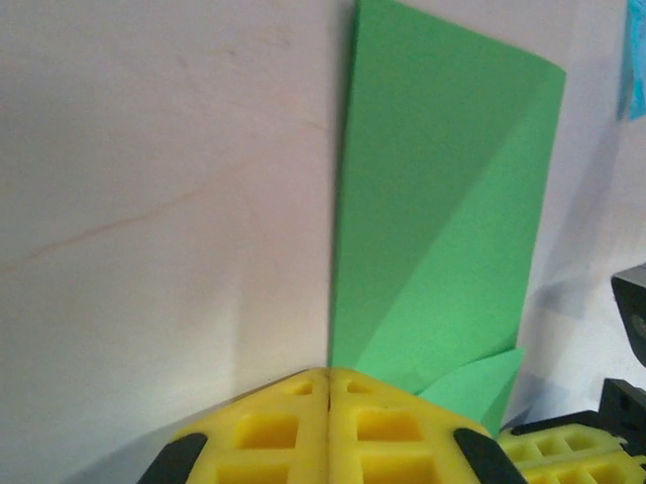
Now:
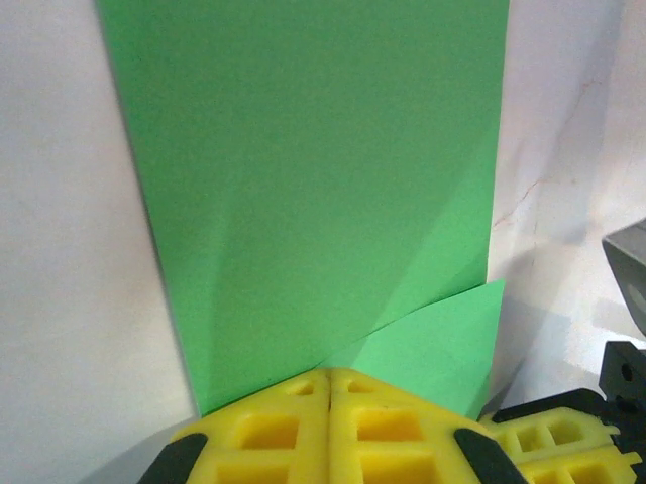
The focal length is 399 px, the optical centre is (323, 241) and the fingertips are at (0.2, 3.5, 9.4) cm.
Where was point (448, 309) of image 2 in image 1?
[485, 366]
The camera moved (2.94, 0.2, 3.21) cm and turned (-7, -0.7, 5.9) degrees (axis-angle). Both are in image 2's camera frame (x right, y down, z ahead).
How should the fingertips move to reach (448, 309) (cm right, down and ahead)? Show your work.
In image 1: (485, 366)
Lens distortion: small
Corrected for the turn = (485, 366) rotated by (7, 0.7, -5.9) degrees = (495, 298)
Shift in x = 495 − 448 = 47 px
Pixels from centre = 495 − 323 = 172 px
Depth = (focal length × move right − pixels from centre × move ahead) ÷ shift = (399 × 2.94 − 172 × 3.21) ÷ 47 = (1173.06 − 552.12) ÷ 47 = 620.94 ÷ 47 = 13.2 cm
Right of the camera = (x − centre x) × depth ÷ focal length = (448 − 323) × 13.2 ÷ 399 = 4.1 cm
Down from the camera = (y − centre y) × depth ÷ focal length = (309 − 241) × 13.2 ÷ 399 = 2.2 cm
Offset = (right, down, depth) − fingertips = (4.1, 2.2, 13.2) − (0.2, 3.5, 9.4) = (3.9, -1.3, 3.8) cm
Between the fingers? no
